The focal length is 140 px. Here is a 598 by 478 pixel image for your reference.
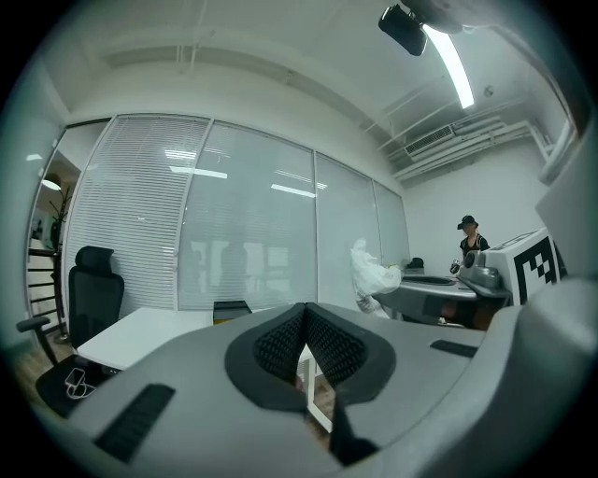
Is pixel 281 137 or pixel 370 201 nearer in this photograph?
pixel 281 137

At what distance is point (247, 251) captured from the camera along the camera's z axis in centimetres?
97.0

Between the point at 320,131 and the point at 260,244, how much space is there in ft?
5.298

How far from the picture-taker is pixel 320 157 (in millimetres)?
1471

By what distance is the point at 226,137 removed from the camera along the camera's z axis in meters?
0.985

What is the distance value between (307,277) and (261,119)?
1.622m

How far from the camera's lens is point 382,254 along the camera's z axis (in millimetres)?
1807

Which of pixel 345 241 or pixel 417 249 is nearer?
pixel 345 241

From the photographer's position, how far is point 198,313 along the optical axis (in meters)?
0.736

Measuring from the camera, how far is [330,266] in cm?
130.6

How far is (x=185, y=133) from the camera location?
81.1 cm

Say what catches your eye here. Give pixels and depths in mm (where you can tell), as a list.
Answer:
- wad [375,274]
- box [230,310]: 679 mm

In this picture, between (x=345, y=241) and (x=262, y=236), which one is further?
(x=345, y=241)

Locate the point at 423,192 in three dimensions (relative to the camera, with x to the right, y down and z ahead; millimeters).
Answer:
(2476, -885, 2222)

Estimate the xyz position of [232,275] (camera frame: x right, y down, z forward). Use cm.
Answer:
(-46.4, 26.8, 89.5)

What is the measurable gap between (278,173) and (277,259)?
749 millimetres

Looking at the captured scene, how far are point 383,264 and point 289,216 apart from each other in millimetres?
1511

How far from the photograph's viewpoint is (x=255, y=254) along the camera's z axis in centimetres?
99.5
